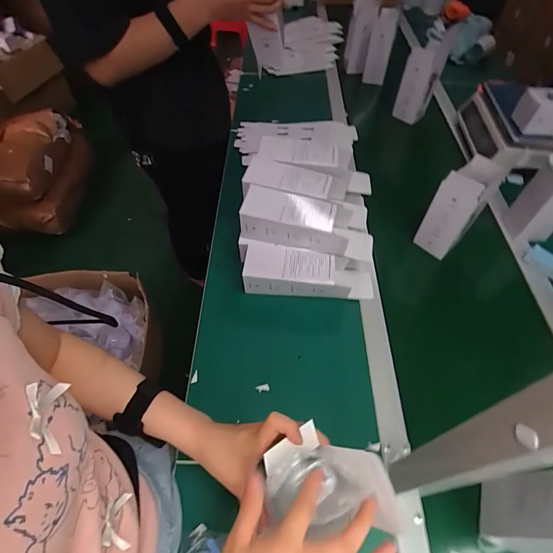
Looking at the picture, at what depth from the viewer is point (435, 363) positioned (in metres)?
1.104

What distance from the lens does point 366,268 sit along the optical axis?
70.1cm

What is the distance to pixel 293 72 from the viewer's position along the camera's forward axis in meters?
1.245

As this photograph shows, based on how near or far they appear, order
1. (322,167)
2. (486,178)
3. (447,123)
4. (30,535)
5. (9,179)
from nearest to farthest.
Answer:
(30,535) < (486,178) < (322,167) < (447,123) < (9,179)

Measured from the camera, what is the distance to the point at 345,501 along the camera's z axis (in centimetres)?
29.6

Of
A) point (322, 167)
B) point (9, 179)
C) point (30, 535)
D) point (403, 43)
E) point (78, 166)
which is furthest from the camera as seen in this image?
point (78, 166)

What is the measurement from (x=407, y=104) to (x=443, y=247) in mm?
512

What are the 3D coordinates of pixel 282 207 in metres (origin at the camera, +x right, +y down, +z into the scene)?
(0.010, -0.120, 0.615)

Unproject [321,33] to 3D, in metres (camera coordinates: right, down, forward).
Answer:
(0.176, -0.958, 1.384)

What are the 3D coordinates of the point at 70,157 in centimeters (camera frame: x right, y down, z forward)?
(-102.9, -59.5, 175.8)

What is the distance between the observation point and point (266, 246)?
25.74 inches

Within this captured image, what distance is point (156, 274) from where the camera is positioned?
1.850m

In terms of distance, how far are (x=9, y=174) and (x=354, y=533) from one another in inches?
76.70

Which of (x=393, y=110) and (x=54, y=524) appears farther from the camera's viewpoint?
(x=393, y=110)

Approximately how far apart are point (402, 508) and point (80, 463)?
1.387ft

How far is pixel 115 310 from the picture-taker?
3.388 feet

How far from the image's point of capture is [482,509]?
446 millimetres

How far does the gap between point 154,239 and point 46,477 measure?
5.590 ft

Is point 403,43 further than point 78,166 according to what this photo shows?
No

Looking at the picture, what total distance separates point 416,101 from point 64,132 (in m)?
1.657

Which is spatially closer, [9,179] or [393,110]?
[393,110]

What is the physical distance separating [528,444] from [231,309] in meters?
0.538

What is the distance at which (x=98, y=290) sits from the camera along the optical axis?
1104 millimetres
